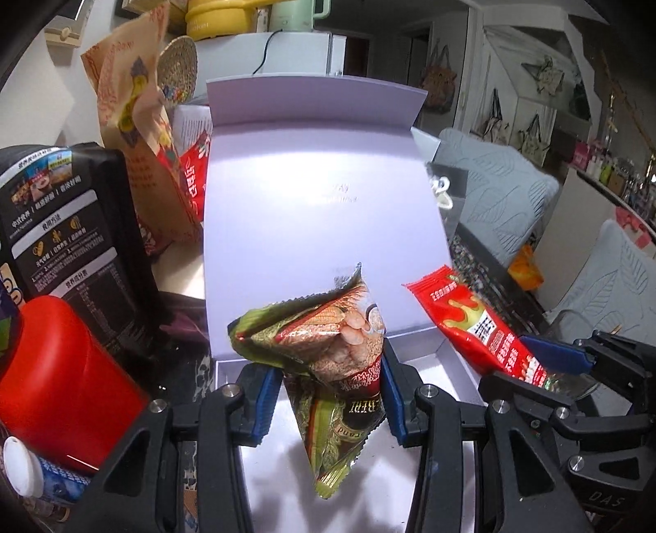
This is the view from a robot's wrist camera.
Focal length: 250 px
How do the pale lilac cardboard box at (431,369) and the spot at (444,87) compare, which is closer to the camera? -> The pale lilac cardboard box at (431,369)
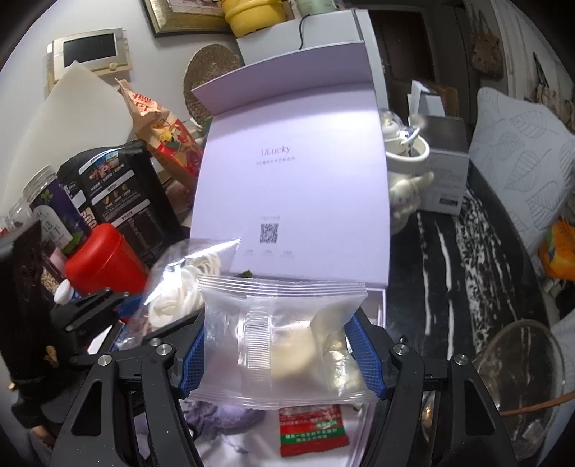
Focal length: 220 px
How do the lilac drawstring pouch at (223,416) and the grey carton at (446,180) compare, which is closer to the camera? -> The lilac drawstring pouch
